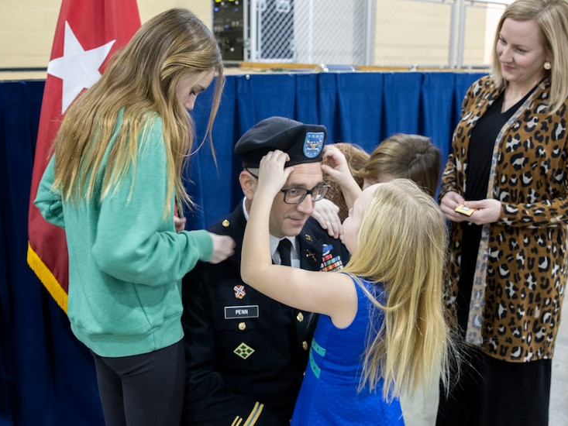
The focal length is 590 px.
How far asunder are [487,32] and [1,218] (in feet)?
27.8

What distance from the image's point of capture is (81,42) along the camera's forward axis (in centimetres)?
216

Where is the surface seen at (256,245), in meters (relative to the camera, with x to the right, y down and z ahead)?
(-0.07, 0.08, 1.44)

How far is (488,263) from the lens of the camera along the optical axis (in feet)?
7.00

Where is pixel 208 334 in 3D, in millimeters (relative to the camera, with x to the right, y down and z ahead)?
(-215, 345, 1682)

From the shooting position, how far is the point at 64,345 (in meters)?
2.56

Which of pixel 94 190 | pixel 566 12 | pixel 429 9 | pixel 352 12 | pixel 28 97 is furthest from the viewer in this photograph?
pixel 429 9

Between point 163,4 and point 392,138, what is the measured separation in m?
2.98

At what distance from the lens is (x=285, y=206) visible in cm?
166

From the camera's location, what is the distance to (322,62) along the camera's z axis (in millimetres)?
5552

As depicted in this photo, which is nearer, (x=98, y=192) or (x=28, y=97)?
(x=98, y=192)

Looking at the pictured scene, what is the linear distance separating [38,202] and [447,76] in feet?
8.84

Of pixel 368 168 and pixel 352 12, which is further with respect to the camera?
pixel 352 12

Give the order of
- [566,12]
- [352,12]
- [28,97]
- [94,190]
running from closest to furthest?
[94,190], [566,12], [28,97], [352,12]

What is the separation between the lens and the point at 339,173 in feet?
6.55

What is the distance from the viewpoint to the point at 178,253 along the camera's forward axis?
1460 mm

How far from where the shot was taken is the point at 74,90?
2.14 m

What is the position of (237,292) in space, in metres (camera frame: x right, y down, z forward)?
(-0.13, 0.22, 1.67)

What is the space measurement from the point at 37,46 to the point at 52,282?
2688mm

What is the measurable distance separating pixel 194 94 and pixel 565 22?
1.22m

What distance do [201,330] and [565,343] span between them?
2.98m

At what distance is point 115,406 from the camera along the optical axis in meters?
1.75

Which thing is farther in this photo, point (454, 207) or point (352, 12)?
point (352, 12)
